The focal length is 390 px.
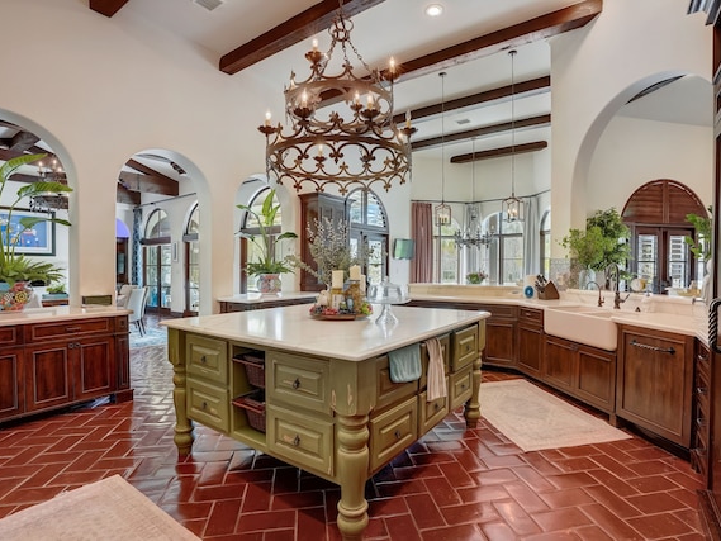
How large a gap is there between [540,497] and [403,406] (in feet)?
3.01

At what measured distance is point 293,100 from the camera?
245 centimetres

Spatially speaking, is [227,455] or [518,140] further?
[518,140]

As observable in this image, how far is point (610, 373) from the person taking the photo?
3.07m

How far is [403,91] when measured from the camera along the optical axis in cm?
618

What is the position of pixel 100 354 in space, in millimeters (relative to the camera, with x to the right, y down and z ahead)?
(-2329, 751, 3615)

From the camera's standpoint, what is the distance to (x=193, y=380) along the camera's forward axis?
8.47 ft

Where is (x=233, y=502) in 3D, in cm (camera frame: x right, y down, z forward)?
(-68, 126, 215)

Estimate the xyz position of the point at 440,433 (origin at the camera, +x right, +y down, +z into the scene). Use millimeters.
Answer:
(618, 1257, 2983)

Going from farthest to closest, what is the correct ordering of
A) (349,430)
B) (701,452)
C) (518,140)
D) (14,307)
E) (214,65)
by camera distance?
(518,140) > (214,65) > (14,307) > (701,452) > (349,430)

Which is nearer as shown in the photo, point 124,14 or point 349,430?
point 349,430

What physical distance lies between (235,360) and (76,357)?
6.74ft

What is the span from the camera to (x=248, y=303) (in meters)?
4.78

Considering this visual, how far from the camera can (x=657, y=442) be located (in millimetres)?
2758

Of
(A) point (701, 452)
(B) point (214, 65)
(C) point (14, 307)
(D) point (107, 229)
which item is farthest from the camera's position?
(B) point (214, 65)

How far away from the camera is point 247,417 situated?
2398 millimetres

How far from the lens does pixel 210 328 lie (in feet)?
7.85

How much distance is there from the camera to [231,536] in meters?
1.88

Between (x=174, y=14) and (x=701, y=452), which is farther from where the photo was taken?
(x=174, y=14)

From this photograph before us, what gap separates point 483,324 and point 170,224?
8.77 metres

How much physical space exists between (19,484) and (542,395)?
4.04m

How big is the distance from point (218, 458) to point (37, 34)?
4038mm

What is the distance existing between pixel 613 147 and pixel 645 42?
271 cm
